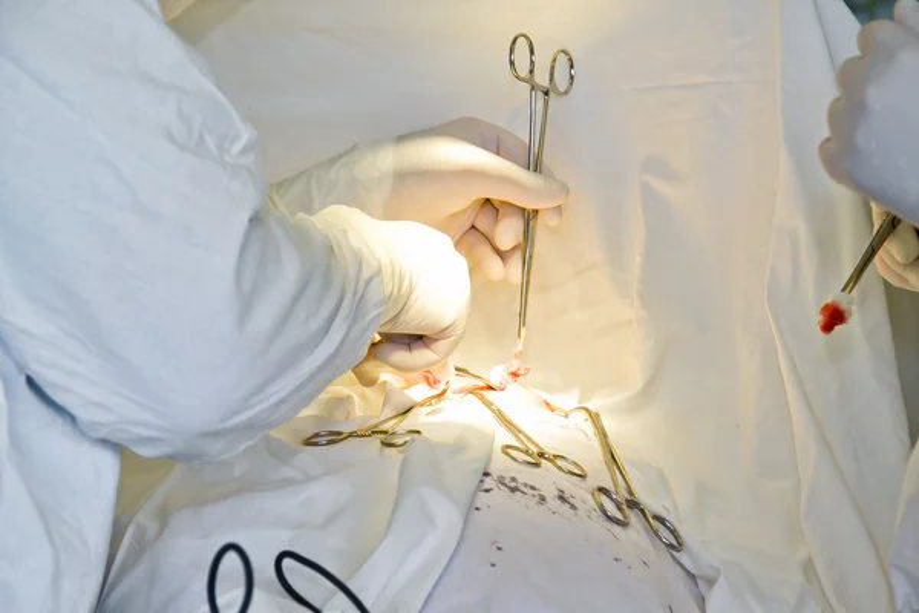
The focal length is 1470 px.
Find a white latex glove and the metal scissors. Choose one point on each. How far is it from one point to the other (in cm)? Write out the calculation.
White latex glove: at (441, 189), depth: about 87.9 cm
Metal scissors: at (536, 152), depth: about 90.0 cm
Gap across the image: about 6.3 cm
Depth gap = 90.0 - 87.9 = 2.1 cm
Total distance = sqrt(gap across the image^2 + depth gap^2) = sqrt(6.3^2 + 2.1^2) = 6.6 cm
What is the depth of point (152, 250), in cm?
61.6
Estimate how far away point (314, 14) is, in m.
0.956
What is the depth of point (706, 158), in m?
0.868
